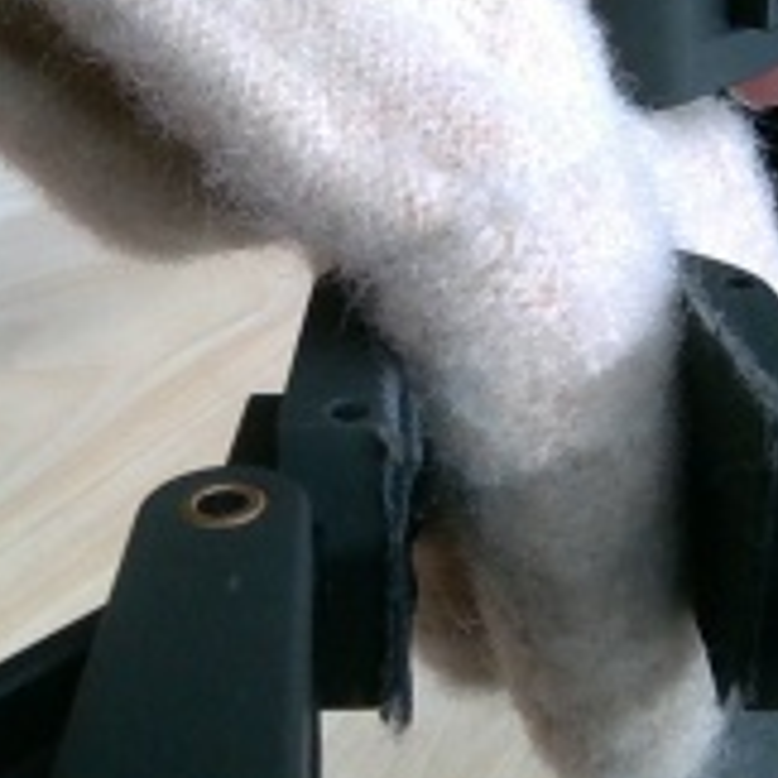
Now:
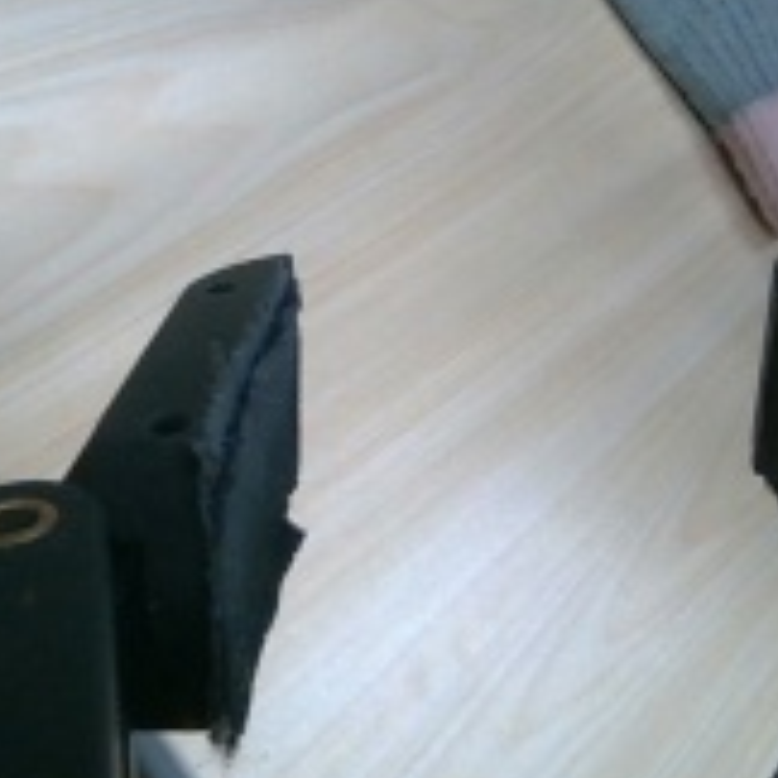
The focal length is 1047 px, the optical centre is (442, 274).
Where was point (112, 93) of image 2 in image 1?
out of view
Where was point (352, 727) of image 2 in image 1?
out of view
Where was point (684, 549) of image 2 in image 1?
[488, 711]
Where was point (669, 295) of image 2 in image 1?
hidden
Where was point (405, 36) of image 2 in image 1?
[238, 275]
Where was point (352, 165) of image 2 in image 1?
[195, 392]
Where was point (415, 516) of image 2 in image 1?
hidden
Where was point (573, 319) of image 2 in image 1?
hidden
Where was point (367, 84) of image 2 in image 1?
[206, 320]
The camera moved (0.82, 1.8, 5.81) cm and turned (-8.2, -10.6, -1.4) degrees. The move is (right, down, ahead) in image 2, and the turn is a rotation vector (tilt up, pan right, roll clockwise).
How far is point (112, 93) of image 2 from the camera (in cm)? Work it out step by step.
Same point in image 1: out of view, so can't triangulate
Estimated depth ≈ 25.6 cm
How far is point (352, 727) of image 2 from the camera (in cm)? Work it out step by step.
Same point in image 1: out of view, so can't triangulate
Estimated depth ≈ 24.0 cm
